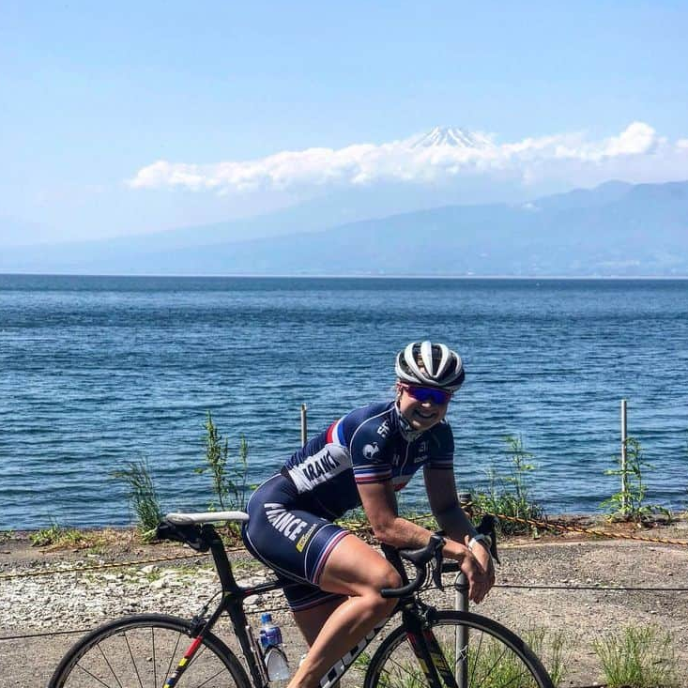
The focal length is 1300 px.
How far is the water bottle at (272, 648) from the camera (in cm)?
528.5
